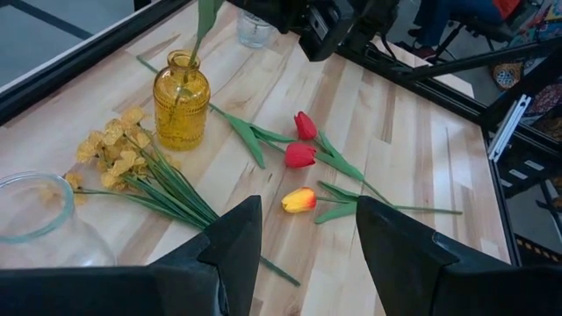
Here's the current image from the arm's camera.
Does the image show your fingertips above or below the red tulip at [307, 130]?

below

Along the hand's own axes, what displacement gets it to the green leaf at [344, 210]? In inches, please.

3.0 inches right, 5.9 inches down, 10.4 inches forward

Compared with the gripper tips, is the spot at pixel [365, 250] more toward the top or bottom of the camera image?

bottom

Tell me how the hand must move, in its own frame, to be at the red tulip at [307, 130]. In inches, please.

1.0 inches right, 2.1 inches down, 13.5 inches forward

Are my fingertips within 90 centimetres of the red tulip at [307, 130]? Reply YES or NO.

YES

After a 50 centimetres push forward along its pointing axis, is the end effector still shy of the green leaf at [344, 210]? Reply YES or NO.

NO

